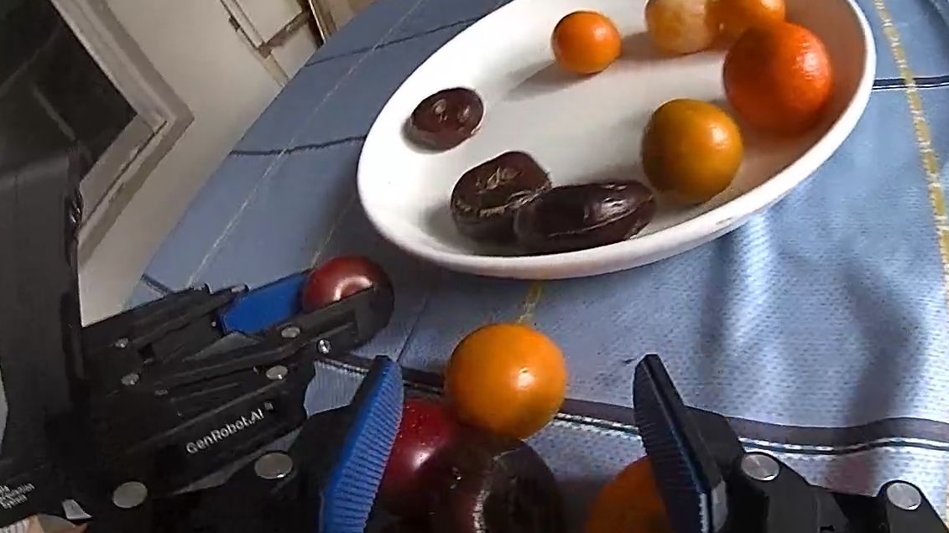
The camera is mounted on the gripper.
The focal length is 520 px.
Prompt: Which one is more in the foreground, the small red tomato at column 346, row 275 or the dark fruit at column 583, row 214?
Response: Closer: the dark fruit

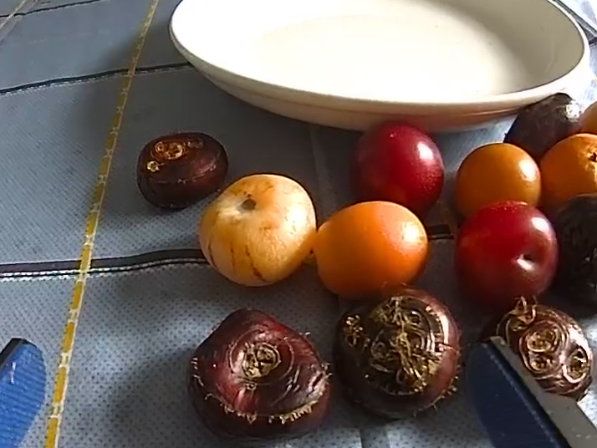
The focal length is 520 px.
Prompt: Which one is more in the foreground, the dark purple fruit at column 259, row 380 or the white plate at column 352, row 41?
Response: Closer: the dark purple fruit

